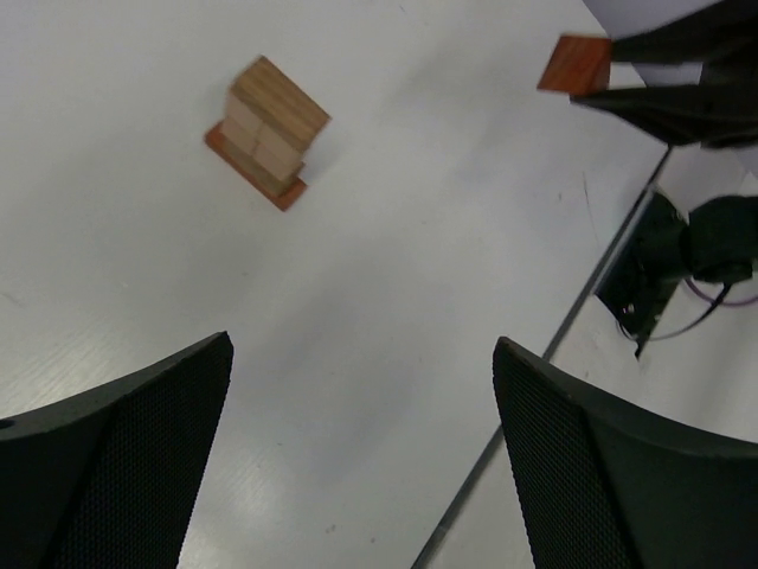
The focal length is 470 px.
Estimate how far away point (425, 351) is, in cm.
44.8
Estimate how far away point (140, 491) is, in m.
0.094
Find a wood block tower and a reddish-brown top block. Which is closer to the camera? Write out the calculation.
Wood block tower: at (272, 123), depth ≈ 30.6 cm
Reddish-brown top block: at (577, 70), depth ≈ 26.0 cm
Depths: 26.0 < 30.6
Closer: reddish-brown top block
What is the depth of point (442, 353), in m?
0.454
